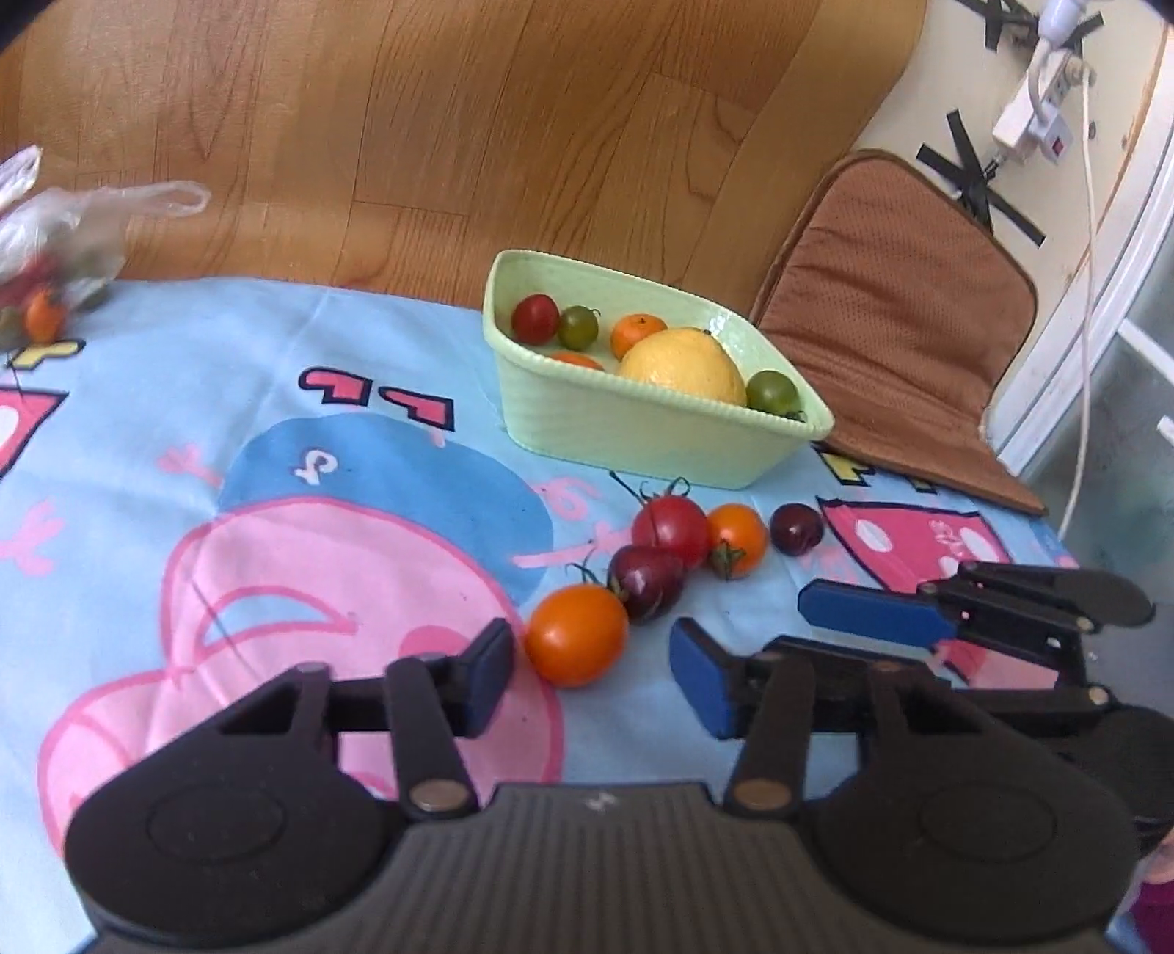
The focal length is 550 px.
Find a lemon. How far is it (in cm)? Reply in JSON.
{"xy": [683, 367], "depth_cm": 23.7}
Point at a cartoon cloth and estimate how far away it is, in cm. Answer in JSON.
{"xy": [221, 440], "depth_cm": 18.3}
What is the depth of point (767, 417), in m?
0.223
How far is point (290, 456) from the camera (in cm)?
19.2
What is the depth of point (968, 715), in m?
0.067
